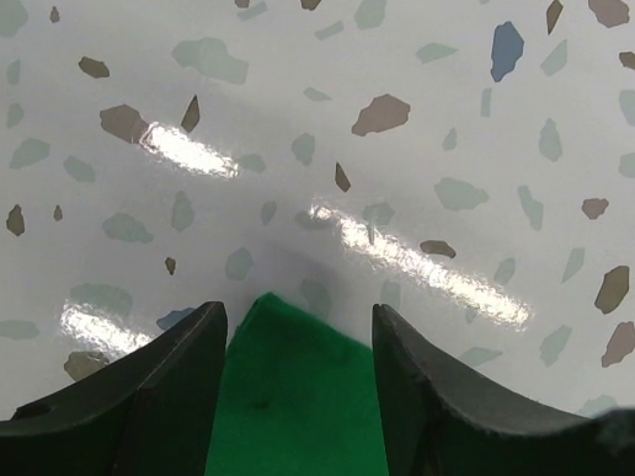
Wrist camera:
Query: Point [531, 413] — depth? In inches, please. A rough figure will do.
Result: around 3 in
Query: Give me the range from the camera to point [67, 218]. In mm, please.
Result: around 168 mm
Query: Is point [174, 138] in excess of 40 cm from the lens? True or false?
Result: false
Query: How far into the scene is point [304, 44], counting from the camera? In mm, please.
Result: around 170 mm
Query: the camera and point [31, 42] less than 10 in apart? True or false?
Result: true
